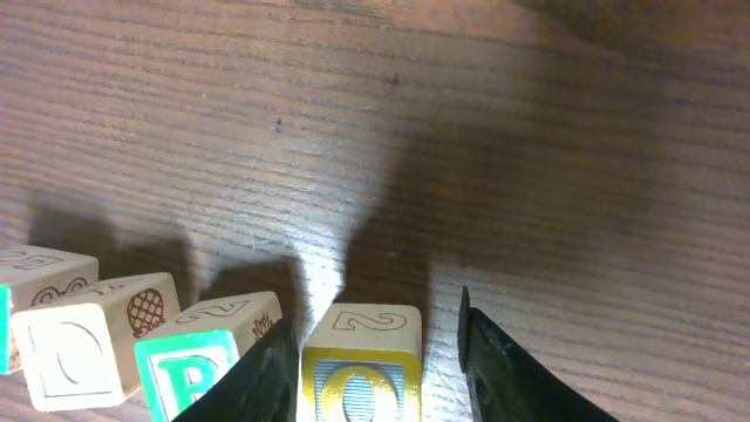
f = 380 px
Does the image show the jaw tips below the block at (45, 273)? yes
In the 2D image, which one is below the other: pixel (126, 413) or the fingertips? pixel (126, 413)
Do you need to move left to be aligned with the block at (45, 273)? yes
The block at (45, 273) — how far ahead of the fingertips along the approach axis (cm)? about 2.4 cm
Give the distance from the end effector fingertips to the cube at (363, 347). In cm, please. about 0.4 cm
